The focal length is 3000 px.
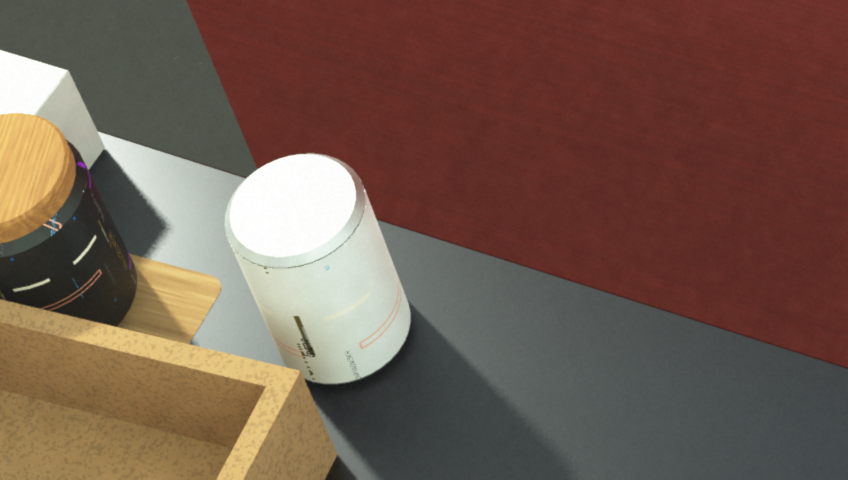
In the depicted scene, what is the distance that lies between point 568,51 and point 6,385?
1.829ft

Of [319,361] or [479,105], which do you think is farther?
[479,105]

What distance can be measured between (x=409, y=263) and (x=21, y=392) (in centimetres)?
22.1

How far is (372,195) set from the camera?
2.326 m

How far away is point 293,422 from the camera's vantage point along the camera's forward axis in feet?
4.931

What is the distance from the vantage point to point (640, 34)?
6.456 feet

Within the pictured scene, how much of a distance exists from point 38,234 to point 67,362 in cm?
6.9

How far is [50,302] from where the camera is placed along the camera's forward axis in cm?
159.5

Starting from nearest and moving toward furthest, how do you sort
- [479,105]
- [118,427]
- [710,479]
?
[710,479], [118,427], [479,105]

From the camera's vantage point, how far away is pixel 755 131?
198.7 centimetres

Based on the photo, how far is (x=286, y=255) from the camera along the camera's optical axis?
59.12 inches

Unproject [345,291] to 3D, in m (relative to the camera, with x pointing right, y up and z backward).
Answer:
(-0.040, -0.026, -1.526)

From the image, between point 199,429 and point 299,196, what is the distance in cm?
14.0

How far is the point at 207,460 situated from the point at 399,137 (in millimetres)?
699

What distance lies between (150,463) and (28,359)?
86mm

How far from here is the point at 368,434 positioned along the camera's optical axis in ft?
5.117

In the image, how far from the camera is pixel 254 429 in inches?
58.38

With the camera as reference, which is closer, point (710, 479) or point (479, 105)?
point (710, 479)

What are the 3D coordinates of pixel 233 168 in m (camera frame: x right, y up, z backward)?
(-0.179, 0.067, -2.820)

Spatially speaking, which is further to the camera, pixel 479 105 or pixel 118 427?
pixel 479 105

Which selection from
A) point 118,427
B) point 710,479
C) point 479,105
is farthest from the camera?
point 479,105

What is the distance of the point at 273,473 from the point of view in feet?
4.901

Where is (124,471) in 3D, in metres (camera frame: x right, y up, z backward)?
(-0.158, -0.122, -1.577)
